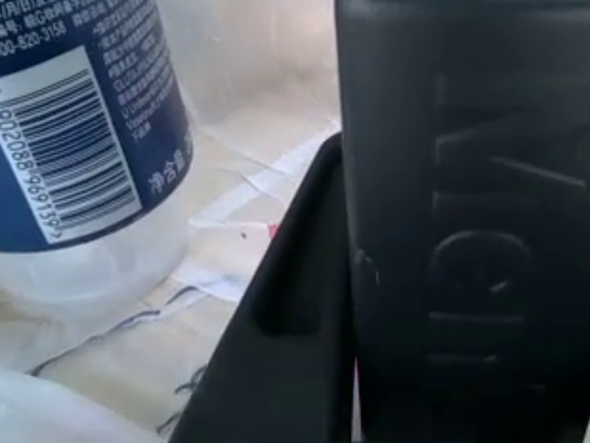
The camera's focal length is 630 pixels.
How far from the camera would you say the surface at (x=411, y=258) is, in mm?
Looks like 69 millimeters.
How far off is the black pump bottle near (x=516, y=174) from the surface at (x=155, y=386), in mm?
I'd say 98 millimeters.
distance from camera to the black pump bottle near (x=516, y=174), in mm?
Around 60 millimeters.
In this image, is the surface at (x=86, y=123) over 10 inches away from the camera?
No.
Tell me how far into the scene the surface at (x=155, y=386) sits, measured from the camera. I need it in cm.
About 13.6 centimeters from the camera.
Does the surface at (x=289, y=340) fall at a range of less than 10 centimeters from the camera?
Yes.
